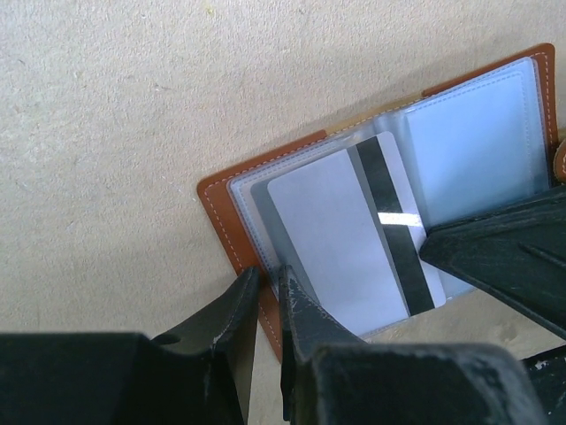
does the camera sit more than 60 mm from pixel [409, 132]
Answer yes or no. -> yes
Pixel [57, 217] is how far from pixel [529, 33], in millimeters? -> 222 mm
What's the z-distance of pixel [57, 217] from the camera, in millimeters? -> 131 mm
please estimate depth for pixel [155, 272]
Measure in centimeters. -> 15 cm
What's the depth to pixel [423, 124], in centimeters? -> 14 cm
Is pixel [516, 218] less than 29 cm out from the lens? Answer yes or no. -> yes
